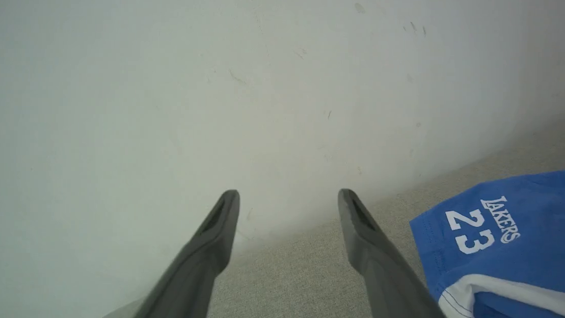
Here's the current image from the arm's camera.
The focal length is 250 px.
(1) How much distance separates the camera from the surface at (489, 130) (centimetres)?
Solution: 44.6cm
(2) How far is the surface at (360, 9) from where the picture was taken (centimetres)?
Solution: 33.5cm
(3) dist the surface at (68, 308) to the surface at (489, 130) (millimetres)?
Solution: 902mm
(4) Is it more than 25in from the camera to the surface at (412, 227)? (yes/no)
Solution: no
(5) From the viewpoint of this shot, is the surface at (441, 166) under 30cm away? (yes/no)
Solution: no
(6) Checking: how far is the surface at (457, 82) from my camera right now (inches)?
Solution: 15.7in
